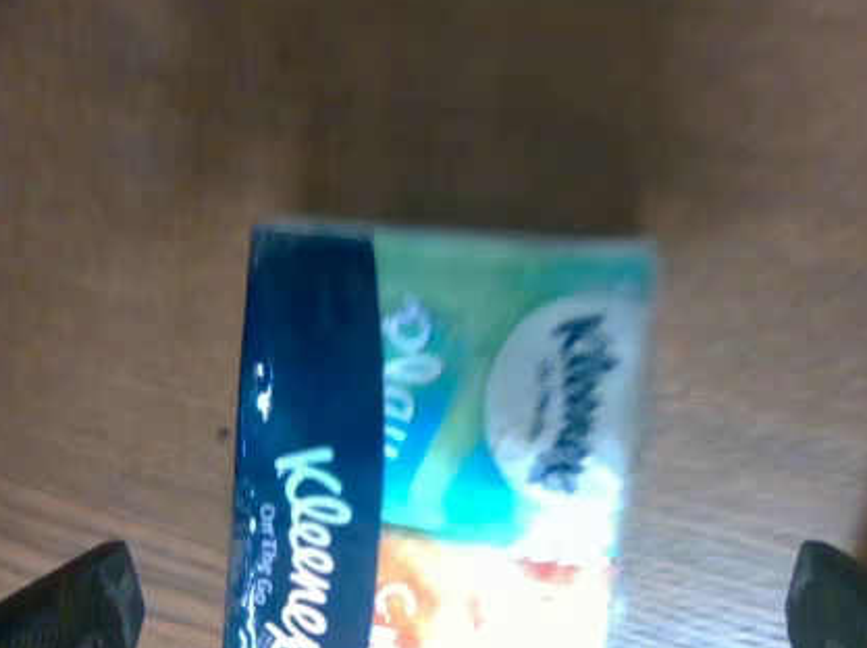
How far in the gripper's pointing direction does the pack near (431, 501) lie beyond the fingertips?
2.3 cm.

